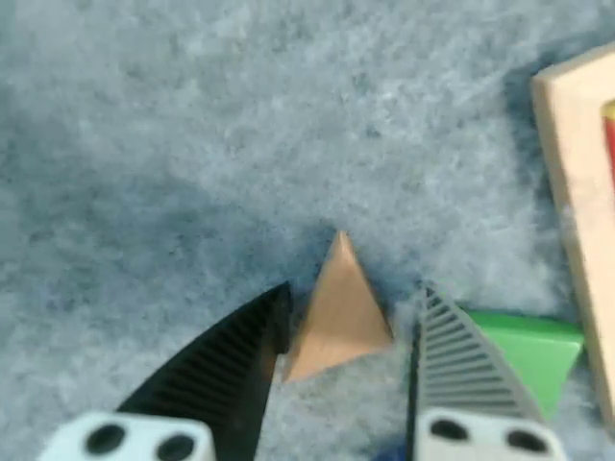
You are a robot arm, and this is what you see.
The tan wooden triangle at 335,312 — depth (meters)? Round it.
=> 0.11 m
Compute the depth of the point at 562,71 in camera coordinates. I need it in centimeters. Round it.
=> 9 cm
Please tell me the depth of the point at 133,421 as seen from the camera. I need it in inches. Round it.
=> 3 in
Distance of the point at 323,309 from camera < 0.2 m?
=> yes
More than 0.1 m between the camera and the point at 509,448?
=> no
